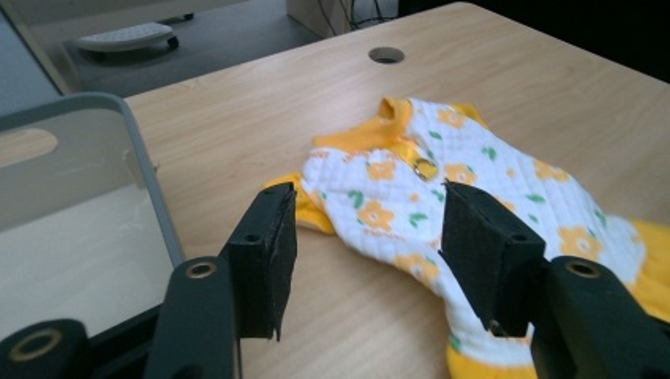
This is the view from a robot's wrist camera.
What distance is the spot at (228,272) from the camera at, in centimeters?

Around 6.5 cm.

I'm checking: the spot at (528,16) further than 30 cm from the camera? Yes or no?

yes

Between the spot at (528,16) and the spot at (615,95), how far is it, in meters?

Just about 0.349 m.

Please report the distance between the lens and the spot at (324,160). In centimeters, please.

28.8 cm or so.

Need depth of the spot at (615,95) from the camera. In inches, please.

The camera is 15.4 in from the spot at (615,95).

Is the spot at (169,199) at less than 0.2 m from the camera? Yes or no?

no

